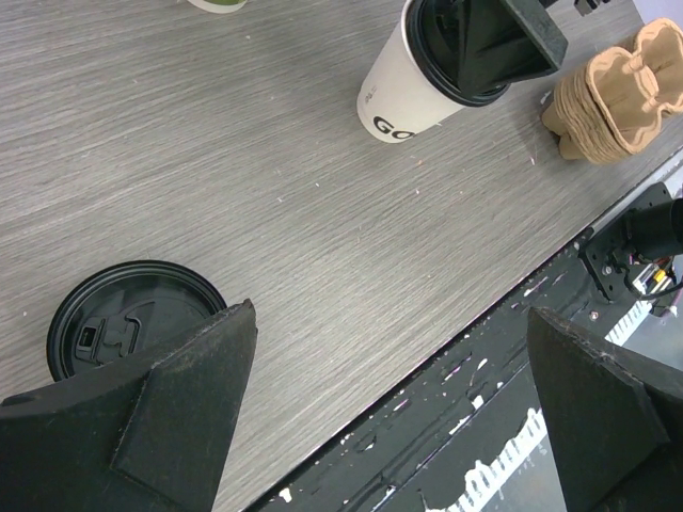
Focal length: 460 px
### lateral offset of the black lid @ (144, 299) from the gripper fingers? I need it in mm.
148mm to the left

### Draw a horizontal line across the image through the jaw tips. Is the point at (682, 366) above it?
No

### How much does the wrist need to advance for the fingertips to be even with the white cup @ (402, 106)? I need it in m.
Approximately 0.230m

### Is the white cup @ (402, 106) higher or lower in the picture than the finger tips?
Higher

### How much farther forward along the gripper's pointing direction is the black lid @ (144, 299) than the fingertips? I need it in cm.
Approximately 7.4cm

